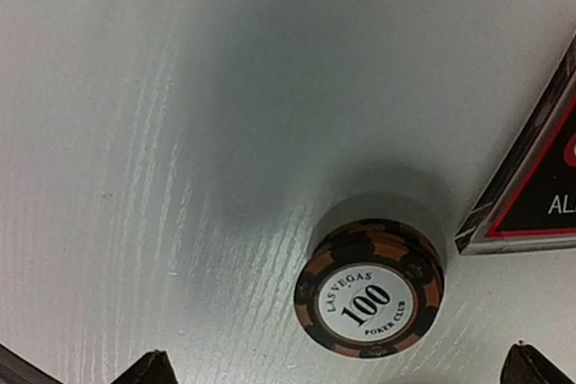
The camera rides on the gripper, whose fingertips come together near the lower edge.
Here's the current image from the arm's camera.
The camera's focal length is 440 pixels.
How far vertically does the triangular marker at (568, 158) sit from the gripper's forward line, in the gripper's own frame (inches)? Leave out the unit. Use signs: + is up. 1.6
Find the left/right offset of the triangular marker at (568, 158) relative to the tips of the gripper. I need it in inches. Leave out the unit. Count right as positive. 2.4
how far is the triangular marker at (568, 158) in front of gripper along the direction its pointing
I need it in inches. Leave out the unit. 1.3
